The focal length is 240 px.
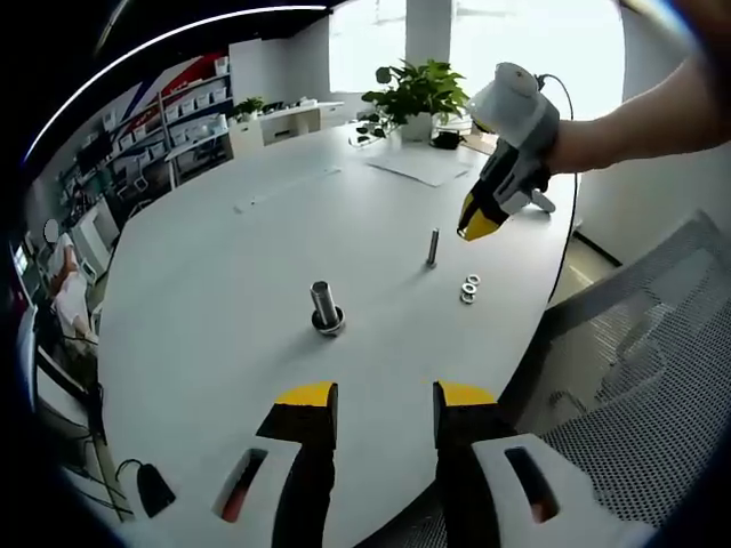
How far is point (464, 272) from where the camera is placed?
33.6 centimetres

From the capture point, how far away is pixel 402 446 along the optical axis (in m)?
0.180

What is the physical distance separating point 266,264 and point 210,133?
2.989 meters

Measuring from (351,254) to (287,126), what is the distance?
192.06 inches

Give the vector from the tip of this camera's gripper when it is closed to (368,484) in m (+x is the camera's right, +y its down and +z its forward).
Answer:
(-0.009, 0.132, 0.029)

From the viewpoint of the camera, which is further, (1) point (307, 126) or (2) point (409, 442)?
(1) point (307, 126)

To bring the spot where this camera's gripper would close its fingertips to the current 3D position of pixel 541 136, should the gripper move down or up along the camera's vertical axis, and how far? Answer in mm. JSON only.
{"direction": "up", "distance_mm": 176}

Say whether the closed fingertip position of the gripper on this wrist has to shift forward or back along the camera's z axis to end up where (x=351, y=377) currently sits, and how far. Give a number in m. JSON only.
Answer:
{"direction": "forward", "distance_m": 0.106}

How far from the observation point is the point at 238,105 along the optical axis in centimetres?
215.5

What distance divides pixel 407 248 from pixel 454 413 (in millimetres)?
307

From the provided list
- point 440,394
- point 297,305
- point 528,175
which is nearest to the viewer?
point 440,394

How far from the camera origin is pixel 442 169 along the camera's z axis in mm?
621

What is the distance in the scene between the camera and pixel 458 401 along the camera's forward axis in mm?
88

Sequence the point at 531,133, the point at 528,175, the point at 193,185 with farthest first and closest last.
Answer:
the point at 193,185 > the point at 528,175 > the point at 531,133

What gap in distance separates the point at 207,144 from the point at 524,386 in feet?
14.901

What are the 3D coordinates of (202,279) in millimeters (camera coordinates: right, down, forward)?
(-302, 3, 325)

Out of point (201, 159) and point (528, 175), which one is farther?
point (201, 159)

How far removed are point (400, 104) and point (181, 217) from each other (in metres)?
0.825

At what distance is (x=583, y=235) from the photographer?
174.6 centimetres

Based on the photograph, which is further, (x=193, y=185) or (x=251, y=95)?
(x=251, y=95)

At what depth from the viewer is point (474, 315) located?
0.927 feet

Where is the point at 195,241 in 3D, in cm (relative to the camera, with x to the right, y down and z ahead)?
(-40.1, -7.7, 40.3)

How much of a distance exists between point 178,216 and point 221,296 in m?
0.451

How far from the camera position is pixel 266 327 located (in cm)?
26.9

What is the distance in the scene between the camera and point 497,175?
23.5 cm

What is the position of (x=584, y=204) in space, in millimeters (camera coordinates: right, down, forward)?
(1907, -682, 1601)

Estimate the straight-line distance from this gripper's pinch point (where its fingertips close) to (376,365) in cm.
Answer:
12.3
